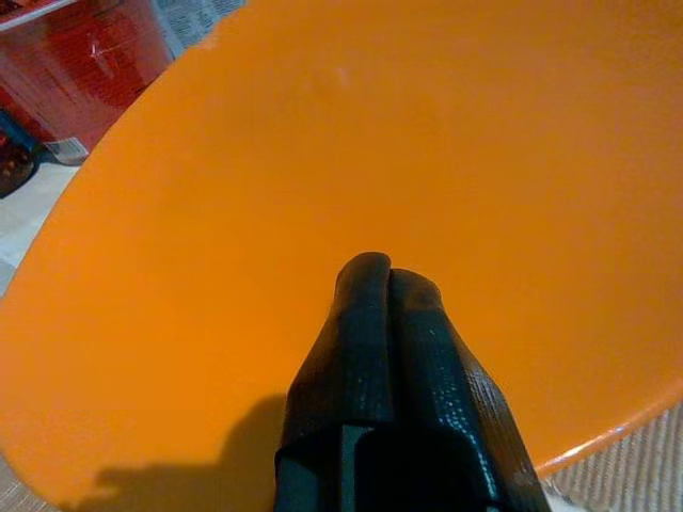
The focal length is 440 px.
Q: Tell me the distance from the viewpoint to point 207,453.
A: ~104 mm
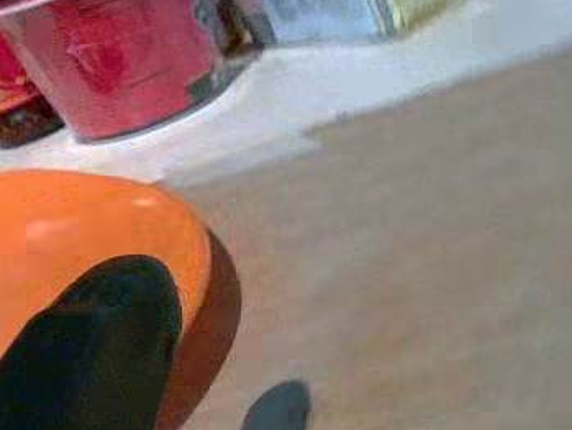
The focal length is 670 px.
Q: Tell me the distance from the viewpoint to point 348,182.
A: ~238 mm
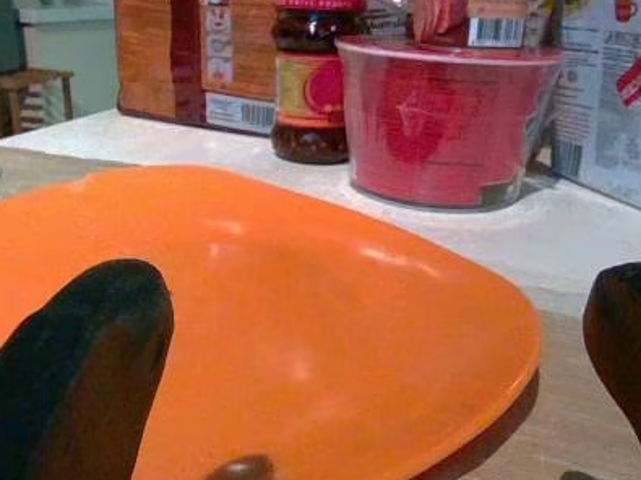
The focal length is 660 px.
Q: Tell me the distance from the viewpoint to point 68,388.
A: ~67 mm
